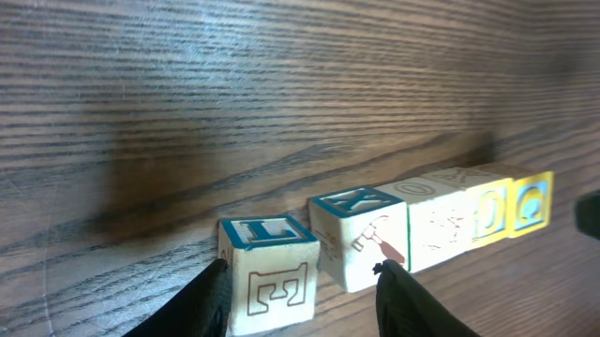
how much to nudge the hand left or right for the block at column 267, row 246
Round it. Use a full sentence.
The sideways correction needed to align the end effector with the block at column 267, row 246 is 1 centimeter left.

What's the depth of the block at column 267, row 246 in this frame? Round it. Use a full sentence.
The z-distance from the camera to the block at column 267, row 246 is 9 centimeters.

